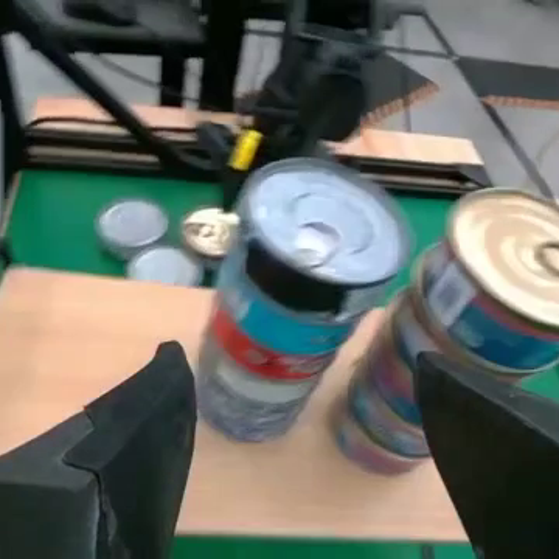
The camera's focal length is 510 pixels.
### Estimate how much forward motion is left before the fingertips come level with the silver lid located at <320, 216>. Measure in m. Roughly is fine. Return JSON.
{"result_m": 0.15}

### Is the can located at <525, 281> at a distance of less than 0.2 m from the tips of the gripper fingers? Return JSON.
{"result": true}

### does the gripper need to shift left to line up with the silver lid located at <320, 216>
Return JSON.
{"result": false}

